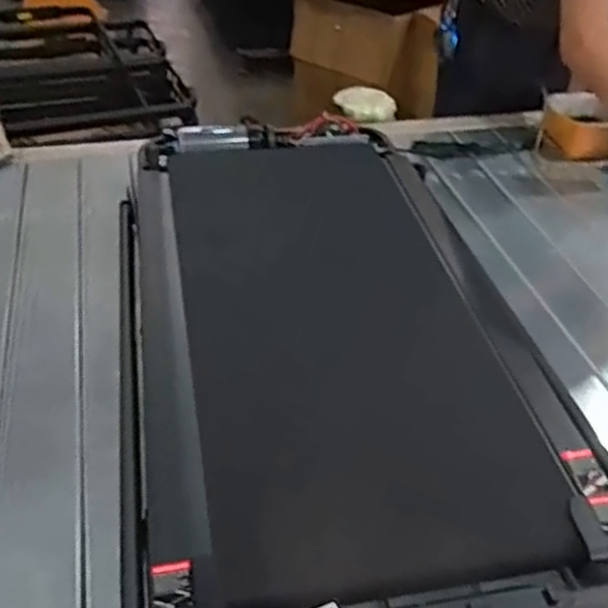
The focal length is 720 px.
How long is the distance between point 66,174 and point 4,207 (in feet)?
0.512

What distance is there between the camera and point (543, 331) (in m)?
1.111

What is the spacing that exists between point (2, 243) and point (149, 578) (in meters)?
0.874

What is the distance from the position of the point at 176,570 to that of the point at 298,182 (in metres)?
0.847

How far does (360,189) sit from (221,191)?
0.812 ft

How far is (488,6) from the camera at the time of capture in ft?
5.798

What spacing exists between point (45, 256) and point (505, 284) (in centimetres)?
78.3

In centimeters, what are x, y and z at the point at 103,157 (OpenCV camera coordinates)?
(-42.7, -29.6, 164.2)

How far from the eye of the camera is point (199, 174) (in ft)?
4.546

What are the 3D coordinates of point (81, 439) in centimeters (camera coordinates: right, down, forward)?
(-28.2, 17.8, 91.4)

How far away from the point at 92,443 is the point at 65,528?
142 millimetres

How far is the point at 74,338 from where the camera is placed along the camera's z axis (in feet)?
3.583

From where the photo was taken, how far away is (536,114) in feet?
5.882

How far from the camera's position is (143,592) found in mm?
649

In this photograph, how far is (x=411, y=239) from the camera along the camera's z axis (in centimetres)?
118.7

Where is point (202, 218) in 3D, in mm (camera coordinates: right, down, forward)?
(-162, -128, 1216)

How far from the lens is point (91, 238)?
52.13 inches

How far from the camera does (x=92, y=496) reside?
32.53 inches
